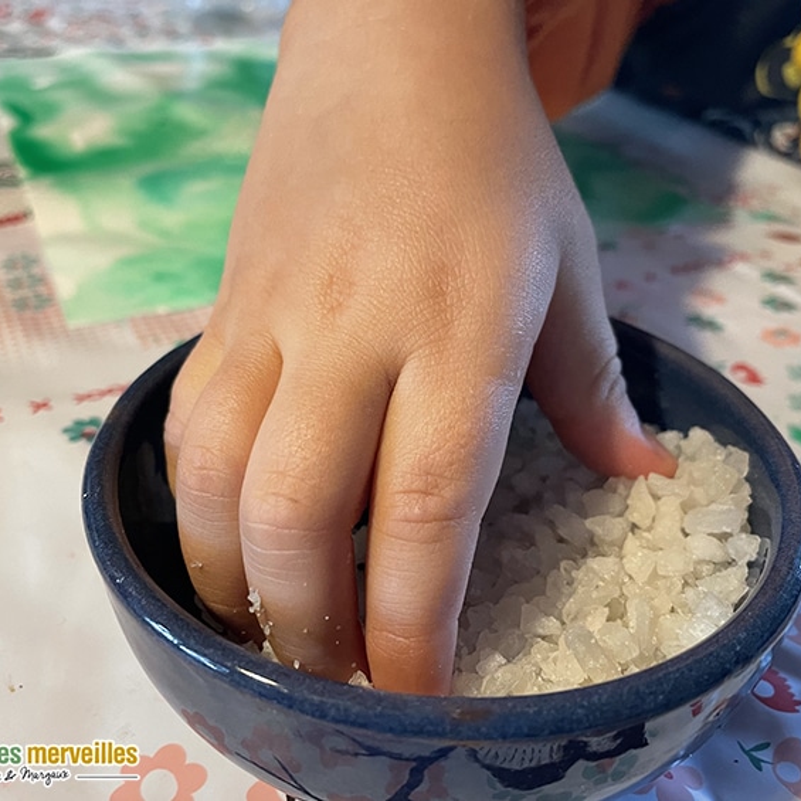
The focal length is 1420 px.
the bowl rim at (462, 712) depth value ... 22.0 cm
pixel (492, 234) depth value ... 26.0 cm
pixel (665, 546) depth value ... 28.3 cm
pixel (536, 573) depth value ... 28.2 cm
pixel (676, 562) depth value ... 27.6 cm
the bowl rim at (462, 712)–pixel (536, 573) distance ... 6.6 cm
